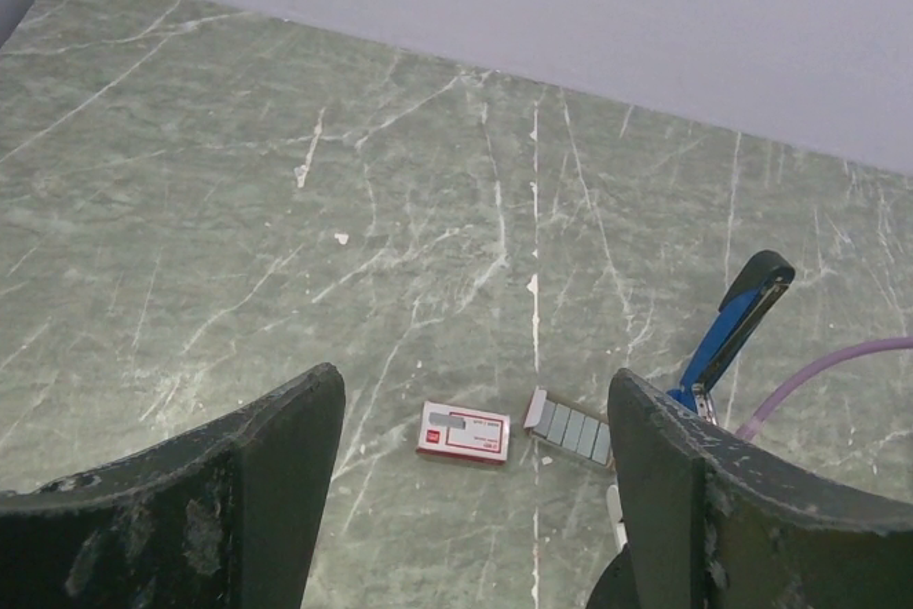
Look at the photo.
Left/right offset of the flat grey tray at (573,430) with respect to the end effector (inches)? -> Estimate: 2.6 inches right.
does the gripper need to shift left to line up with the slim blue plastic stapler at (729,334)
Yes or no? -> No.
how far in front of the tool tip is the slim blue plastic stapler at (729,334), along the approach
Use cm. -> The slim blue plastic stapler at (729,334) is 20.1 centimeters ahead.
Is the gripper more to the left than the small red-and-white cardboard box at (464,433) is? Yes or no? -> No.
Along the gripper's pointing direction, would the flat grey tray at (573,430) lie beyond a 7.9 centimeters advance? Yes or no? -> Yes.
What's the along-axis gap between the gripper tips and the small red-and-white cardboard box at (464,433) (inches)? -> That'd be 5.2 inches.
